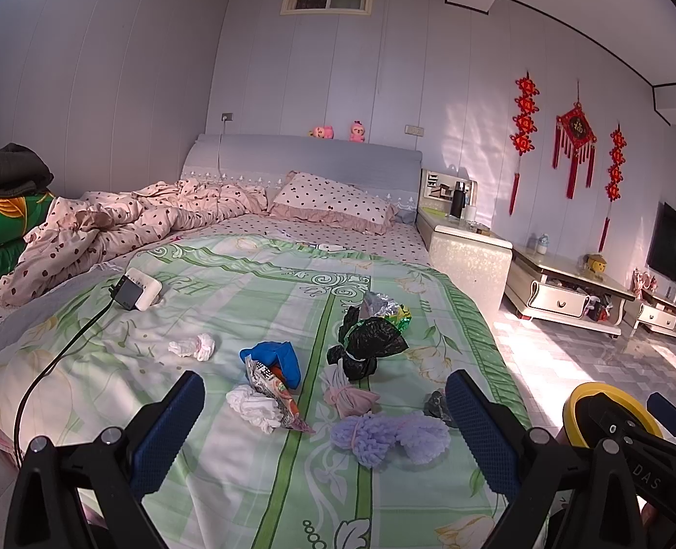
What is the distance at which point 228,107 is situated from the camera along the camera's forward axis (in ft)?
7.888

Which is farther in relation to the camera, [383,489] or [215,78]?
[215,78]

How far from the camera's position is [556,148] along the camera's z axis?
2.040 m

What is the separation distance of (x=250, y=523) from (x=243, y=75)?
3.093m

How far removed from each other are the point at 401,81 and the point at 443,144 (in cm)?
66.2

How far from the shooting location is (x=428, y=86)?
82.99 inches

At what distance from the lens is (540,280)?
6.041 feet

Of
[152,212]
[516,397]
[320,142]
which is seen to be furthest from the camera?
[320,142]

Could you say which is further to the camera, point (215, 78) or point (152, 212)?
point (215, 78)

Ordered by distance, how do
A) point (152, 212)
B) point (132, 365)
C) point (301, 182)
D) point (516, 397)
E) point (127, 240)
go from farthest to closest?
1. point (301, 182)
2. point (152, 212)
3. point (127, 240)
4. point (516, 397)
5. point (132, 365)

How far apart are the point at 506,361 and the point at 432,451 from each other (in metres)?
1.420

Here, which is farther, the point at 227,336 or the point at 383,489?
the point at 227,336

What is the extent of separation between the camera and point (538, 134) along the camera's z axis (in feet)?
6.707

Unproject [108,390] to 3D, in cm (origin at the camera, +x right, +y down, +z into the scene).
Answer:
(-30.0, 14.9, 28.4)

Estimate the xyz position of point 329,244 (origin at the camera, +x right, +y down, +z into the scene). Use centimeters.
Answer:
(-4.3, -14.6, 144.6)

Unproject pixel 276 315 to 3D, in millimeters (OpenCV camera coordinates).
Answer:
(-127, 86, 612)

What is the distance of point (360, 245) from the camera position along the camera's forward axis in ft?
4.827

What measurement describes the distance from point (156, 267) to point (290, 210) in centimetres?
115.9

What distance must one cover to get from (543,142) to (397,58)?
59.11 inches

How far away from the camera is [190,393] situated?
0.091 m

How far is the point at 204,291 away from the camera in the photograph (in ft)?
2.181

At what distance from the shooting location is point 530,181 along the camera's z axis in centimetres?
220.4

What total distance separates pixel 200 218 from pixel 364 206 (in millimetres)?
974
